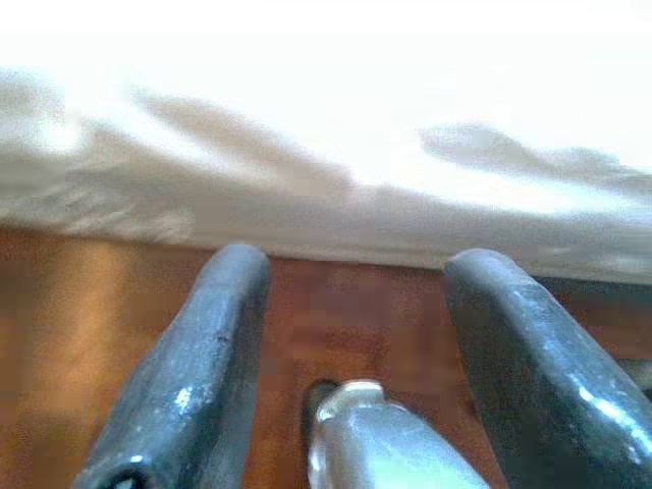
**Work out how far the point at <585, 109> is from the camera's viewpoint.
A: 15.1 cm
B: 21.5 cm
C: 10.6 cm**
B

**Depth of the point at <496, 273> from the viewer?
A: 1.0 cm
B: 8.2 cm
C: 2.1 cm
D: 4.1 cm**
B

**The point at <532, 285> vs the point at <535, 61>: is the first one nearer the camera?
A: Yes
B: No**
A

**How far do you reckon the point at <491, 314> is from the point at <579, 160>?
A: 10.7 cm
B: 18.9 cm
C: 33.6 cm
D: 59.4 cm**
B

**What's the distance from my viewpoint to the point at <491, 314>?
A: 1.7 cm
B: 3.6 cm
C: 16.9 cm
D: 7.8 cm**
D

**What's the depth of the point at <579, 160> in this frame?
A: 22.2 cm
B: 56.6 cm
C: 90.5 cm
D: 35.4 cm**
A

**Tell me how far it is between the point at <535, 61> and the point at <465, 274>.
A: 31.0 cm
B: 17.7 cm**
B

